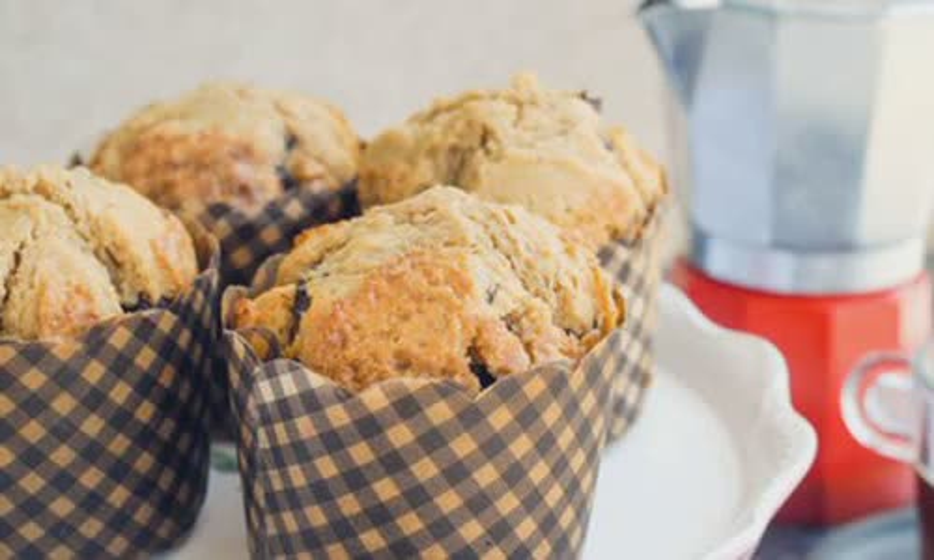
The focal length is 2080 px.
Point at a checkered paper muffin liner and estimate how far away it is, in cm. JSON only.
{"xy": [260, 247], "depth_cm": 44.4}
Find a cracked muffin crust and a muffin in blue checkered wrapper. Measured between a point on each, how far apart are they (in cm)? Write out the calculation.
Cracked muffin crust: at (436, 295), depth ≈ 37.4 cm
Muffin in blue checkered wrapper: at (546, 183), depth ≈ 42.7 cm
Gap across the image ≈ 3.1 cm
Depth gap = 42.7 − 37.4 = 5.3 cm
Total distance = √(gap across the image² + depth gap²) = √(3.1² + 5.3²) = 6.1 cm
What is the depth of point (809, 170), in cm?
51.3
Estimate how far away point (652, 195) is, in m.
0.447
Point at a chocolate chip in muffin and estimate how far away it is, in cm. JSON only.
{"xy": [299, 307], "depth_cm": 38.5}
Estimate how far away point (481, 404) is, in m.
0.362
